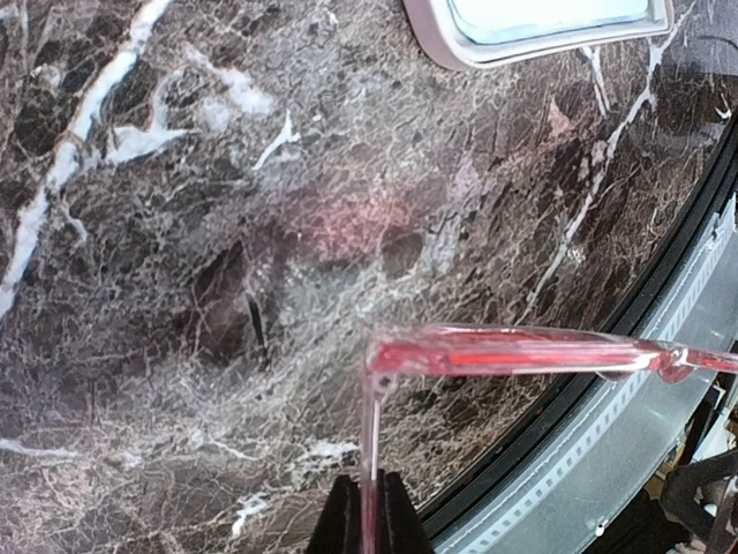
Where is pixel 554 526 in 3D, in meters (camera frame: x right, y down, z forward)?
(0.193, 0.245, 0.306)

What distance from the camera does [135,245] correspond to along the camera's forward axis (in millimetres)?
90

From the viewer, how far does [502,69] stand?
11.6 centimetres

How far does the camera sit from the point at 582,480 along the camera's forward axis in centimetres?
28.5

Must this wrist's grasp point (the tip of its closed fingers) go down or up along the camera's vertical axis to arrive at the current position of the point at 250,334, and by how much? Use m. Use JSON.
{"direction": "up", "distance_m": 0.038}

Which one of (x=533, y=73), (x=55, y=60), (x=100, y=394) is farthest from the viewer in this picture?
(x=533, y=73)

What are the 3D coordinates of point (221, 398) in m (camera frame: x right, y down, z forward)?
(-0.043, 0.038, 0.115)

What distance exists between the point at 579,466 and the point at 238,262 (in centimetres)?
30.9

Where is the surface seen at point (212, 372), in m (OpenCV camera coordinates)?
(-0.044, 0.028, 0.111)

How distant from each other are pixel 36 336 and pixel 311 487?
116 millimetres

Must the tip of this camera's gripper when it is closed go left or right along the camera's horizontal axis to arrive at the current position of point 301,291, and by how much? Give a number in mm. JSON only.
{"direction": "left", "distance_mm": 19}

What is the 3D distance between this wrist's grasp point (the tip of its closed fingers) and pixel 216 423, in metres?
0.06

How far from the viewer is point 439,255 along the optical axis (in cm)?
13.1

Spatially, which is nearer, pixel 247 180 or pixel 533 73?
pixel 247 180

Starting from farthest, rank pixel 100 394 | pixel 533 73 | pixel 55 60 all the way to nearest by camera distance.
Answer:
pixel 533 73 → pixel 100 394 → pixel 55 60

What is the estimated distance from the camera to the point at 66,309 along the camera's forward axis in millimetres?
86

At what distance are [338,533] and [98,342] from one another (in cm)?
8.1

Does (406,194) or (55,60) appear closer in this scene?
(55,60)

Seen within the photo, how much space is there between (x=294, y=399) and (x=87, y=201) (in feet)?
0.29

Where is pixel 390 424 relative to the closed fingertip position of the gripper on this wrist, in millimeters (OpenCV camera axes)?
(10, 3, 57)

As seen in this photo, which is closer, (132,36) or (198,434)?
(132,36)

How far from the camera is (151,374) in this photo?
0.338ft

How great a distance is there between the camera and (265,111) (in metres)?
0.09

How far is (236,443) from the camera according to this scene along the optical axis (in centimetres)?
12.4

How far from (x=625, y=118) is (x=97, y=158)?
21.3 centimetres

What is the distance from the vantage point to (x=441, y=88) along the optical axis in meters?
0.11

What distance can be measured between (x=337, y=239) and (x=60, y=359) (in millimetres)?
89
